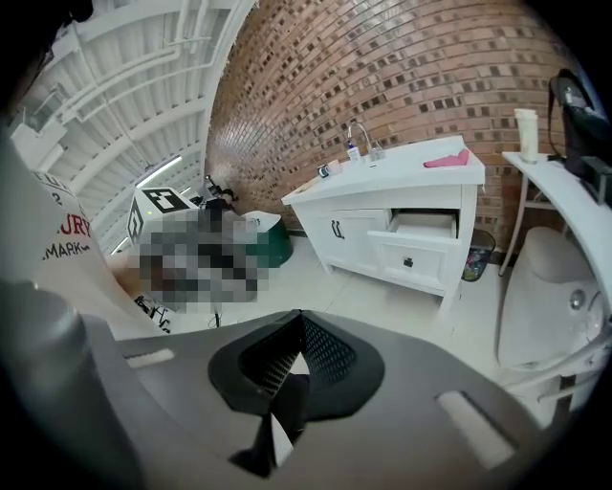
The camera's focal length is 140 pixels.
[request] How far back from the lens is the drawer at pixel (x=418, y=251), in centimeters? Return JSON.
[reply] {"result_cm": 57.9}
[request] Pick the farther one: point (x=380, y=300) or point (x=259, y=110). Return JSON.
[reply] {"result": "point (x=259, y=110)"}
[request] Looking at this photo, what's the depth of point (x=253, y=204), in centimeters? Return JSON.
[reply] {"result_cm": 283.5}
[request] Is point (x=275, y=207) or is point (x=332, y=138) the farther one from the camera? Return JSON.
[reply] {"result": "point (x=275, y=207)"}
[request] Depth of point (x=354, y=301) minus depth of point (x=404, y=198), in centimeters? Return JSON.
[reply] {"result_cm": 43.7}
